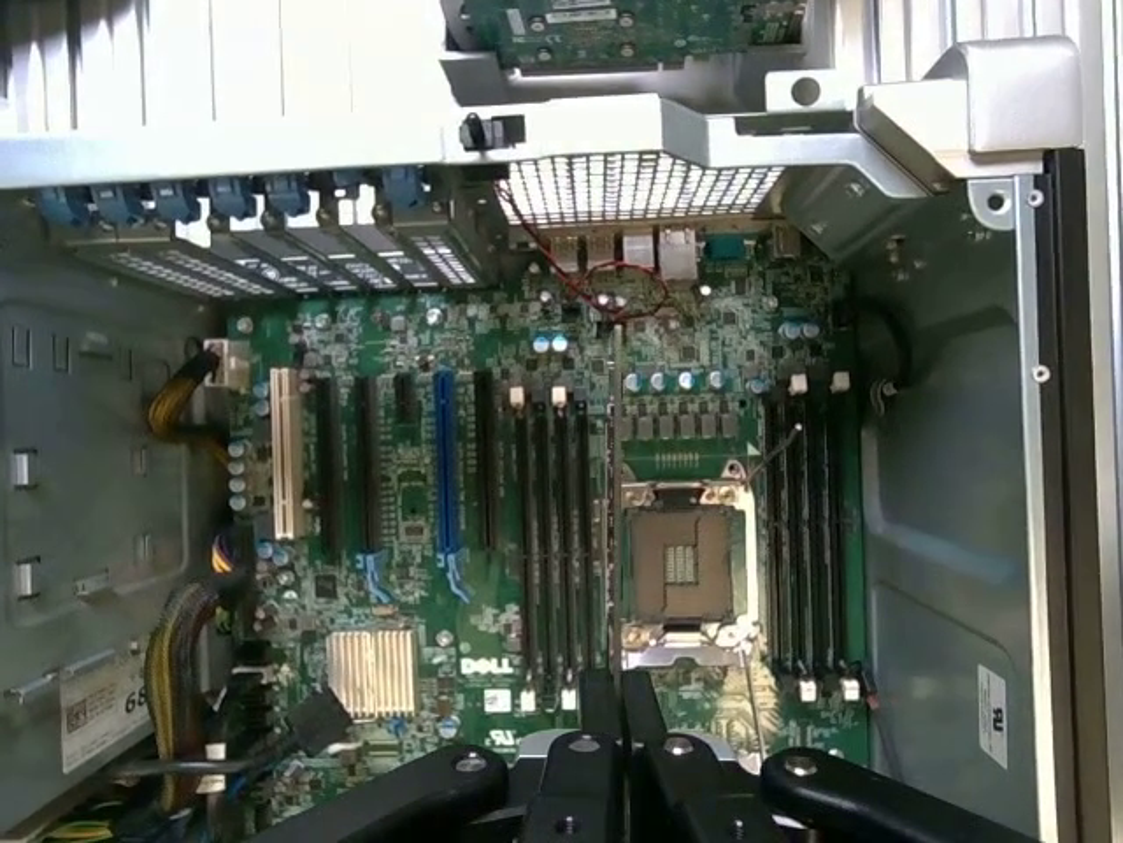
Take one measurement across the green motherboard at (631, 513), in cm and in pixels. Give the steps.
True size ≈ 30.7 cm
Edge pixels: (256, 552), (859, 491)
Apparent size = √((859 - 256)² + (552 - 491)²) = 606 px
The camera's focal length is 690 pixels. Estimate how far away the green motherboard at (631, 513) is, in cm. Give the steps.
Distance = focal length · true size / apparent size = 690 · 30.7 / 606 = 35.0 cm
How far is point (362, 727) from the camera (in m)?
0.356
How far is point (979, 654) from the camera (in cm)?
24.3
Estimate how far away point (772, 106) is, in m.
0.214
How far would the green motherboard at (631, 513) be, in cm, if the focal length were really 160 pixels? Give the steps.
Distance = focal length · true size / apparent size = 160 · 30.7 / 606 = 8.1 cm
